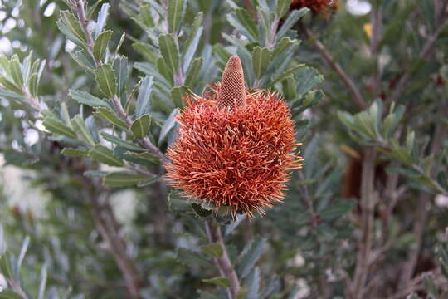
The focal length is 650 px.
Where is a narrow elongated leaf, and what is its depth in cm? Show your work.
Location: (123, 179)
Endpoints: (103, 180), (148, 178)
Size in pixels = sqrt((148 - 103)^2 + (180 - 178)^2) = 45 px
Real size: about 3.1 cm
Depth = focal length * real size / size in pixels = 650 * 3.1 / 45 = 44.8 cm
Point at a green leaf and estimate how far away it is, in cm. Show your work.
Location: (192, 41)
Endpoints: (183, 71), (202, 12)
Size in pixels = sqrt((202 - 183)^2 + (71 - 12)^2) = 62 px
Real size: about 4.3 cm
Depth = focal length * real size / size in pixels = 650 * 4.3 / 62 = 45.1 cm
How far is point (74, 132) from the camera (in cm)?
44.4
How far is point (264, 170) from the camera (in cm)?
38.1
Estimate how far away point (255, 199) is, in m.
0.38
